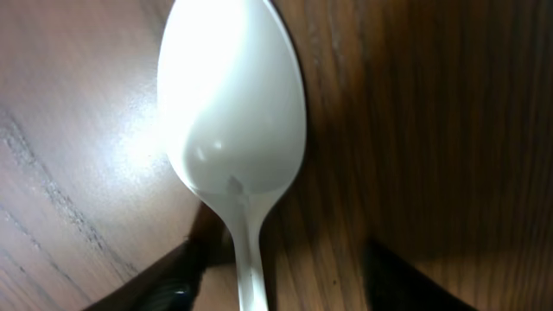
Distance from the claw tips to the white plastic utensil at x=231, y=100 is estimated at 5.5 cm.
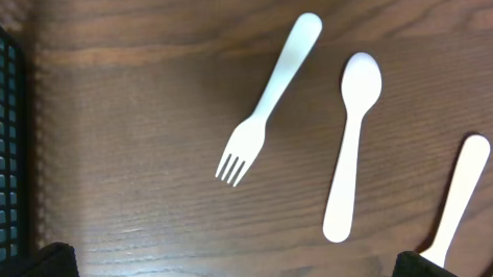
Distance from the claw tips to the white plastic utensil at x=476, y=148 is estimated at 28.3 cm.
